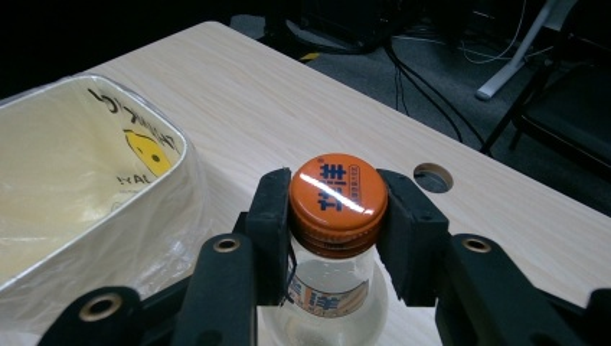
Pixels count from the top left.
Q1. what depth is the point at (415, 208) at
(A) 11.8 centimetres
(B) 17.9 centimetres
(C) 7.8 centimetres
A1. (C)

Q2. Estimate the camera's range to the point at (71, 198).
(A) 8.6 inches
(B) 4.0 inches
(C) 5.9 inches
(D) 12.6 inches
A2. (D)

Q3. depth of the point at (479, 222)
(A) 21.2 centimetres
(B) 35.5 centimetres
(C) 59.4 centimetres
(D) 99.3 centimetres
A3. (B)

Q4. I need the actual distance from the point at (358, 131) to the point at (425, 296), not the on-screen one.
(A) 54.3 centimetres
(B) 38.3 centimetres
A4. (B)

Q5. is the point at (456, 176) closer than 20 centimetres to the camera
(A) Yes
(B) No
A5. (B)

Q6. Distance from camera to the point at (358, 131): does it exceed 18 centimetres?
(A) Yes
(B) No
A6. (A)

